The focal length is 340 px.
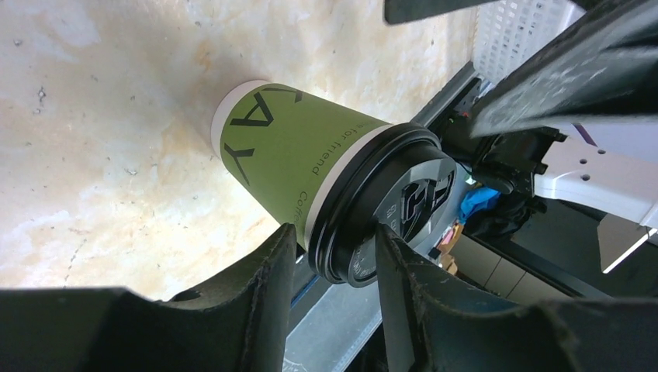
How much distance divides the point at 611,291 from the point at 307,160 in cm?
487.9

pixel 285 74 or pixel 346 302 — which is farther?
pixel 346 302

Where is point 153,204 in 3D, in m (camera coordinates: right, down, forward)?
(-0.106, 0.011, 0.195)

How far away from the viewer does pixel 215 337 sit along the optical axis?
5.1 cm

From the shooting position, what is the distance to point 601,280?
3751 mm

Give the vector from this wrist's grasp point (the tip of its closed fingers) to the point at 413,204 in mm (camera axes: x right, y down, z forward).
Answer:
(37, -11, 6)

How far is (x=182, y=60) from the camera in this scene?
0.549ft

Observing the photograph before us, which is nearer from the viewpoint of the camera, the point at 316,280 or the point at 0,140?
the point at 0,140

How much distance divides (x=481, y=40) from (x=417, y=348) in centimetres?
45.9

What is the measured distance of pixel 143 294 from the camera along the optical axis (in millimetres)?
222

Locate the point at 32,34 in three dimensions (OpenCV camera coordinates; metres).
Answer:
(-0.111, -0.056, 0.121)

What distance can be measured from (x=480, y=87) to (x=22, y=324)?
0.575m

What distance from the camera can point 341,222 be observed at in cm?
13.7

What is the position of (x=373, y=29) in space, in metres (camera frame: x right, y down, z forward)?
(0.032, -0.128, 0.271)

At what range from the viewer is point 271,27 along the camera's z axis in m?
0.197

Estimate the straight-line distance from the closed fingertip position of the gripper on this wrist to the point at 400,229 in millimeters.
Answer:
32

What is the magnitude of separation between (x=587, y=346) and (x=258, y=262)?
3.12 inches

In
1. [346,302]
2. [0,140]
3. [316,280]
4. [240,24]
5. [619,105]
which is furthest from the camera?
[346,302]

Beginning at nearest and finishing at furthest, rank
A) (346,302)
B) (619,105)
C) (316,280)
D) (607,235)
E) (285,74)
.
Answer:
(619,105) → (285,74) → (316,280) → (346,302) → (607,235)

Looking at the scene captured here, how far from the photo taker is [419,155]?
14.5cm

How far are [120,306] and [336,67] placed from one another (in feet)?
0.818

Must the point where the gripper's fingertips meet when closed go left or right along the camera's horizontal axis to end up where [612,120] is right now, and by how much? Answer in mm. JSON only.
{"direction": "right", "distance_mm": 87}

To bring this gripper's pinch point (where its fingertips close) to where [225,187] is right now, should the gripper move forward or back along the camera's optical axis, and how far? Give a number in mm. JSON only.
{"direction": "forward", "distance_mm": 84}

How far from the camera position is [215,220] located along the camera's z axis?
240 millimetres

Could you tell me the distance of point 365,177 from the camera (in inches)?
5.29

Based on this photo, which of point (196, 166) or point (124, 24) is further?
point (196, 166)
